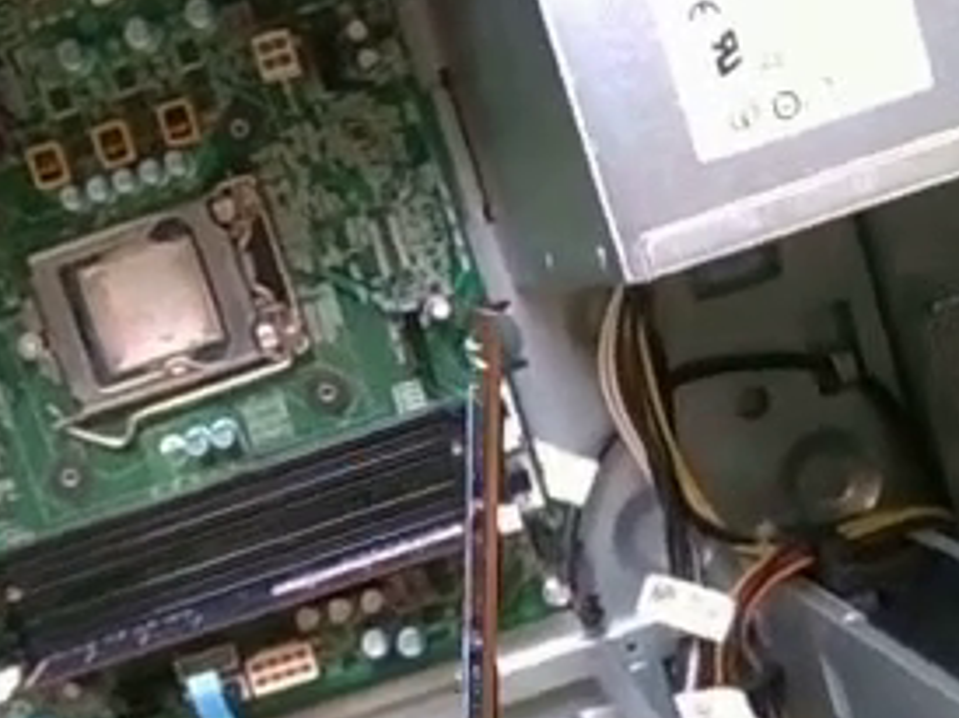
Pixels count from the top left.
The estimated depth of the motherboard located at [8, 285] from the camera is 37.7 cm.
The estimated depth of the processor socket located at [166, 302] from the camera is 37.3 cm.
The width of the processor socket located at [166, 302] is 6.6 cm.
